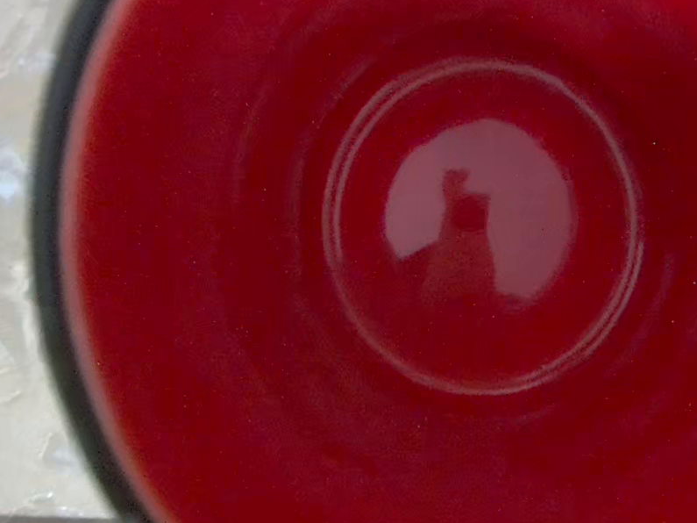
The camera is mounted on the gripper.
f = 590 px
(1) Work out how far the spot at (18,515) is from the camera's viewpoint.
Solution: ~19.3cm
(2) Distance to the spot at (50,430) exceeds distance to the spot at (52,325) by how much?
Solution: ~12.5cm
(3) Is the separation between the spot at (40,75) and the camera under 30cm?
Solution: Yes
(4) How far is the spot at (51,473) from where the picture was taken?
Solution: ~19.1cm
